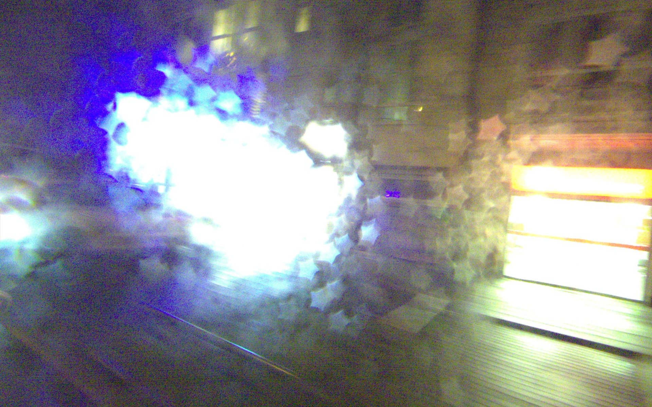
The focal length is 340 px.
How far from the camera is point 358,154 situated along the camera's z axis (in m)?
3.89

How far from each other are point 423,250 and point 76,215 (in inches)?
234

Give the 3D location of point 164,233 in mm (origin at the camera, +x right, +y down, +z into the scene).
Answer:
(-3392, 427, 6958)

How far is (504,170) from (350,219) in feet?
22.6

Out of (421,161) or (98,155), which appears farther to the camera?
(98,155)

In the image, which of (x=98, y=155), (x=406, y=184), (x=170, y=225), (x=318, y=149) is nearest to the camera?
(x=170, y=225)

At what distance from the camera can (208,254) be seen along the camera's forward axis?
7881 millimetres

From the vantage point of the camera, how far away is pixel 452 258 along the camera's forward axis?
5699 millimetres

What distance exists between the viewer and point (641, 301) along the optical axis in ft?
24.4

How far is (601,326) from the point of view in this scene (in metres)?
5.36

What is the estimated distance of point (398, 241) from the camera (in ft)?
20.4

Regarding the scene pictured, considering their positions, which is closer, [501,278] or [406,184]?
[501,278]

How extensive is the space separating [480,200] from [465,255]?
4.24 meters

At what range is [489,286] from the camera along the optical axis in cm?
761

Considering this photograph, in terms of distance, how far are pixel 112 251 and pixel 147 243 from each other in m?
0.64

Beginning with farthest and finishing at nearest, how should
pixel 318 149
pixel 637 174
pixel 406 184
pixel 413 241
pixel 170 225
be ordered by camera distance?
pixel 318 149
pixel 406 184
pixel 637 174
pixel 170 225
pixel 413 241

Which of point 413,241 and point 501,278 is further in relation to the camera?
point 501,278

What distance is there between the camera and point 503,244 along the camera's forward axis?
8.92 m

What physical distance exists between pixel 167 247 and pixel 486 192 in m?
8.14

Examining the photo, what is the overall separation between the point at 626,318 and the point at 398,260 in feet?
13.8

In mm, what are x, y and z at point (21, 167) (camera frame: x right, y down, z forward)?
(-16814, -2379, 18427)

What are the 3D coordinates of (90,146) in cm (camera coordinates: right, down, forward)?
(-1683, -456, 2382)

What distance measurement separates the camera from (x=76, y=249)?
5633mm
